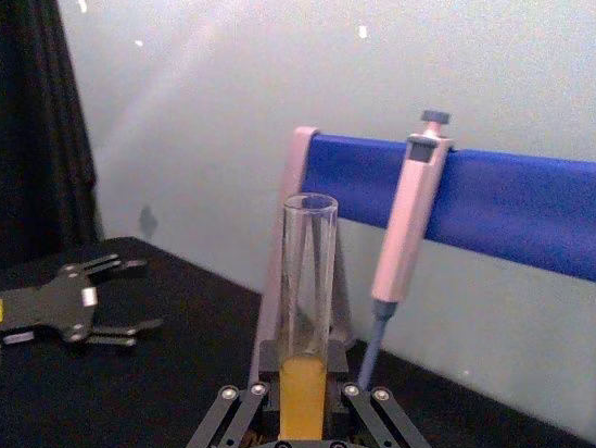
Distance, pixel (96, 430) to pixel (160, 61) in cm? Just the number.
54.2
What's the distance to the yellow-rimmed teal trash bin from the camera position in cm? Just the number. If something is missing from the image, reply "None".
None
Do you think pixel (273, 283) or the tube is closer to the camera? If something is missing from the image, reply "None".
tube
